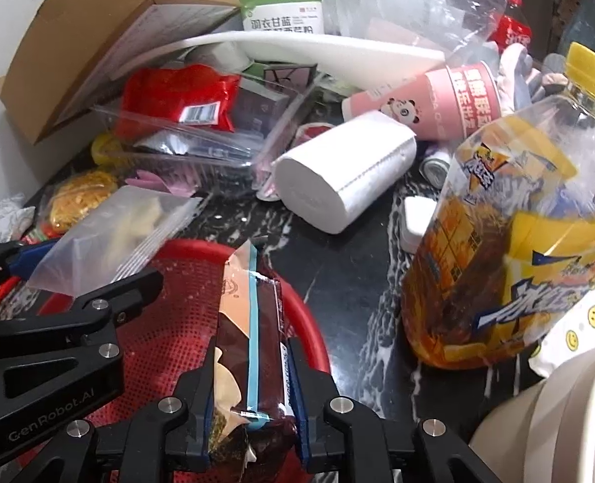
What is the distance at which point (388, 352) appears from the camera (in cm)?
19.3

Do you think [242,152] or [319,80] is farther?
[319,80]

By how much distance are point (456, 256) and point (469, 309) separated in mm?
25

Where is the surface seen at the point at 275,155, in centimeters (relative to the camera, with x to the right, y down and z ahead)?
(-1.9, -8.2, 28.2)

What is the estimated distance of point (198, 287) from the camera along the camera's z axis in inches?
7.13

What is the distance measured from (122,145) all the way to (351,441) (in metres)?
0.347

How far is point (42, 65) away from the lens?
0.588 ft

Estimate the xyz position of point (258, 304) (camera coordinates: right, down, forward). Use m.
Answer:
(-0.013, 0.022, 0.105)

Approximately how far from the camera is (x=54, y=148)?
35.2 cm

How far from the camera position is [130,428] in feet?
0.186

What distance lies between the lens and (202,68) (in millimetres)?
294

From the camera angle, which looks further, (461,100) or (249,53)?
(249,53)

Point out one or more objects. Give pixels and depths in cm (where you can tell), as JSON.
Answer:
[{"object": "large orange drink bottle", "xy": [520, 244]}, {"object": "brown snack packet", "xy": [261, 314], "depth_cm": 10.2}, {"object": "basket", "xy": [311, 324], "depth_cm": 14.4}]

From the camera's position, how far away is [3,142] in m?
0.259

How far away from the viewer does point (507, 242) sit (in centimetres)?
9.6

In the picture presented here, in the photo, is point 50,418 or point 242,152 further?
point 242,152

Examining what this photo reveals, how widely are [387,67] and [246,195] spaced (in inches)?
8.42
